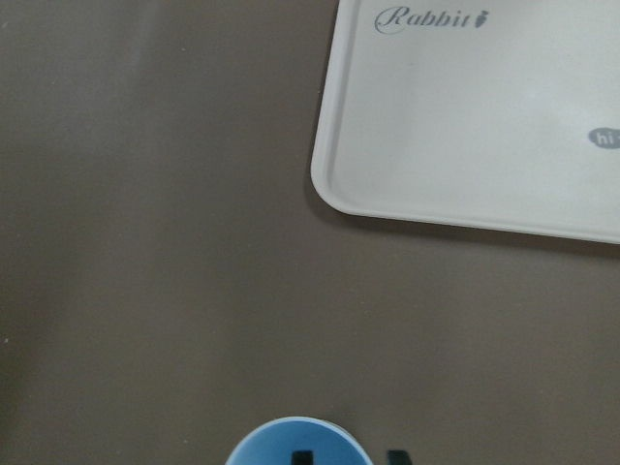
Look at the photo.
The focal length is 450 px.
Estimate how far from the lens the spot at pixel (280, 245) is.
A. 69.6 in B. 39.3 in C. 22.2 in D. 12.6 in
D
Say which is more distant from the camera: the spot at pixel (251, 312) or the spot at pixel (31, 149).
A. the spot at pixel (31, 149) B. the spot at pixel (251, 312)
A
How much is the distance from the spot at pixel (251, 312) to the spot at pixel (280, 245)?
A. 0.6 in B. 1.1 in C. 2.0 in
C
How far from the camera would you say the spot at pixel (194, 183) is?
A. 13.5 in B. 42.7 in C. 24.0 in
A
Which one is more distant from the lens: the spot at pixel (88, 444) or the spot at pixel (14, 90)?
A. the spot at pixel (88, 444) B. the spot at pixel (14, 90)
B
